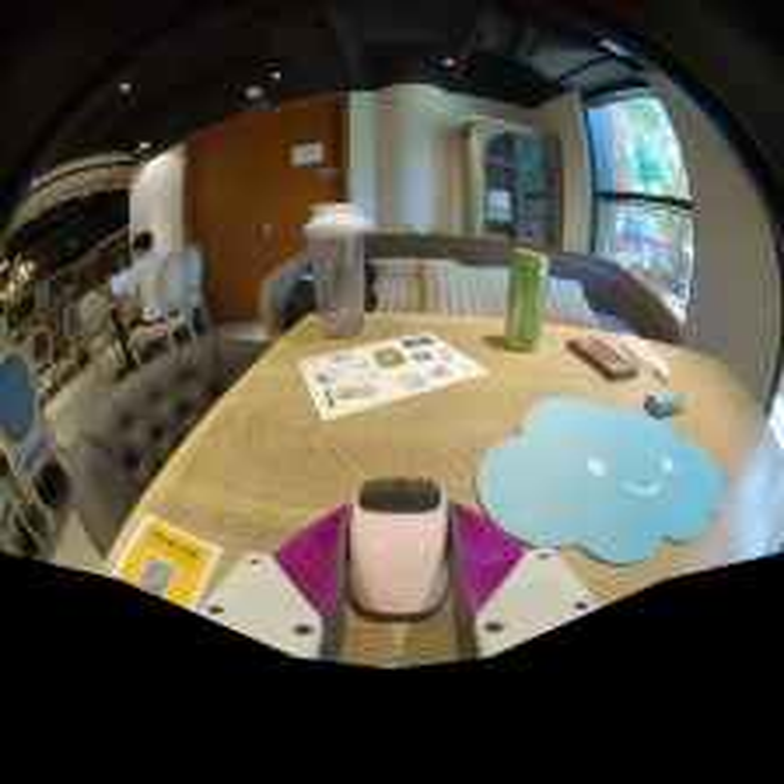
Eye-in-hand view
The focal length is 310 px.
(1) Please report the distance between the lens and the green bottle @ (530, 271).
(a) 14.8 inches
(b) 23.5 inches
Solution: (a) 14.8 inches
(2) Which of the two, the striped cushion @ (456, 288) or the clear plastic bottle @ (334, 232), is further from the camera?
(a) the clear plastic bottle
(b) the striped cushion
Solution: (b) the striped cushion
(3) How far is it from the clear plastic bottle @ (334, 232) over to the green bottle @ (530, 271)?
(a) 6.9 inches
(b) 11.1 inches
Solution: (b) 11.1 inches
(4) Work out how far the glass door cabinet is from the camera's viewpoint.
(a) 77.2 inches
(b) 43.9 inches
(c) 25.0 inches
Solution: (a) 77.2 inches
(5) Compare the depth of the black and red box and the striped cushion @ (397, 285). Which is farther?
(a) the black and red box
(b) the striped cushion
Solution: (b) the striped cushion
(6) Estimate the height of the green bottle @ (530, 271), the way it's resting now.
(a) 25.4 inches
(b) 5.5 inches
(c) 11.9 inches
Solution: (b) 5.5 inches
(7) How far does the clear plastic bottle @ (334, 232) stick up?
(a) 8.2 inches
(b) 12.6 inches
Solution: (a) 8.2 inches
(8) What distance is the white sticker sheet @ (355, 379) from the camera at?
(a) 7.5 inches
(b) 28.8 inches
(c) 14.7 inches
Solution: (c) 14.7 inches
